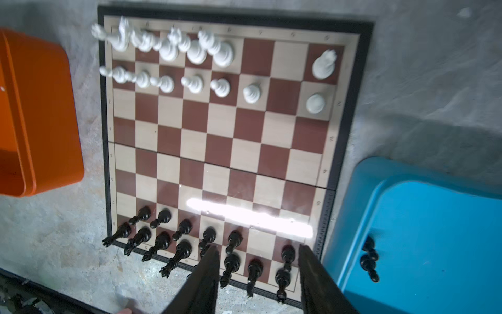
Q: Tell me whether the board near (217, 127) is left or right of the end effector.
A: left
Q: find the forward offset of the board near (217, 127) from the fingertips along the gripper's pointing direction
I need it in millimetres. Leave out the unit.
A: 123
